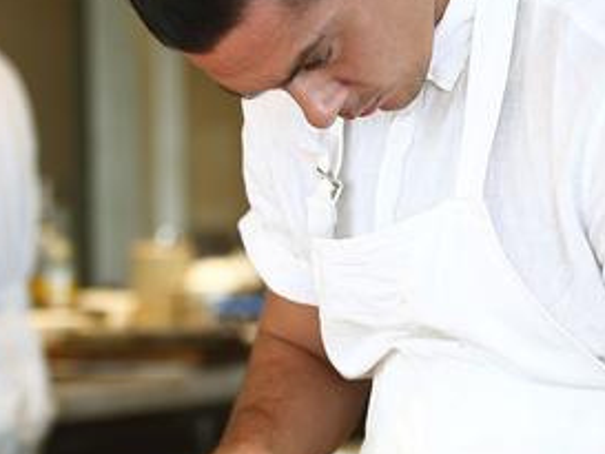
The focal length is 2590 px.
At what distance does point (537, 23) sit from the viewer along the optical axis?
240 centimetres

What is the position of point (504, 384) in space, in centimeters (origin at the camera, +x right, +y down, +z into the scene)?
(19, 15, 247)

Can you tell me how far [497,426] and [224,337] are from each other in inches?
147

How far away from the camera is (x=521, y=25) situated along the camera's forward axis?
2.42m

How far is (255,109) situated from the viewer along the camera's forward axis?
2.66 metres

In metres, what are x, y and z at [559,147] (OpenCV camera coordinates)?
(0.23, -0.07, 2.35)

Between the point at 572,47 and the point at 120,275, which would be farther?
the point at 120,275

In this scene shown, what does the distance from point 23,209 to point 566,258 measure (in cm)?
297

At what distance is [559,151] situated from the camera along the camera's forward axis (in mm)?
2346

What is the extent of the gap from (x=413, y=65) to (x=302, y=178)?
0.28 meters

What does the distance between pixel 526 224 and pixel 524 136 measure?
8 centimetres

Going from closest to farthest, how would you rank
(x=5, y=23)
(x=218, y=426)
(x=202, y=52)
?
1. (x=202, y=52)
2. (x=218, y=426)
3. (x=5, y=23)

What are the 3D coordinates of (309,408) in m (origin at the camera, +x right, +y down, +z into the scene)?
(0.01, 0.19, 2.75)

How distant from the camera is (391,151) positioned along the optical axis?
8.18 ft

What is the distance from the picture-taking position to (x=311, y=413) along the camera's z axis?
2.75 meters

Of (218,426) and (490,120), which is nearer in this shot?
(490,120)

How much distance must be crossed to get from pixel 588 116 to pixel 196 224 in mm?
7269

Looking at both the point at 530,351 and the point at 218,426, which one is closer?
the point at 530,351

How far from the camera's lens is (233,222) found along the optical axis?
9.44m

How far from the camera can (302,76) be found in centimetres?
232

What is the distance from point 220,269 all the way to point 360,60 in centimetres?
525

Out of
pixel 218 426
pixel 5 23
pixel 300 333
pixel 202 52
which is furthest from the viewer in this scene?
pixel 5 23

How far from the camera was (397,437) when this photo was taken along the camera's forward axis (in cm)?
255
